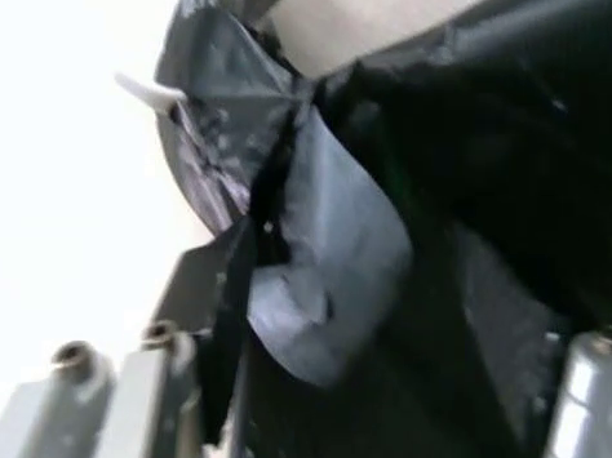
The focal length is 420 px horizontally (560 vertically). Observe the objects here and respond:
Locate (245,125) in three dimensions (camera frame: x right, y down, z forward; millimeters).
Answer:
(-19, -24, 130)

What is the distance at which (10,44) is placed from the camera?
0.195 meters

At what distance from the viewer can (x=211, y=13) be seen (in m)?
0.127

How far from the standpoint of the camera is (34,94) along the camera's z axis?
20.0 centimetres

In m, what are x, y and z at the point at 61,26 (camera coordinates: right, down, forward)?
(-0.107, -0.066, 0.183)

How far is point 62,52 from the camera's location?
18.7cm

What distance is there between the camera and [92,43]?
181 millimetres

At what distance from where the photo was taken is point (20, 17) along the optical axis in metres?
0.188

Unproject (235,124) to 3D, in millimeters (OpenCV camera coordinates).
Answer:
(-22, -24, 130)

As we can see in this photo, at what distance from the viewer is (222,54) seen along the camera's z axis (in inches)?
5.05

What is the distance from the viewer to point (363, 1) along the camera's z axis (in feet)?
0.472

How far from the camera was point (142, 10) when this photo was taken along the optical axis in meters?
0.168
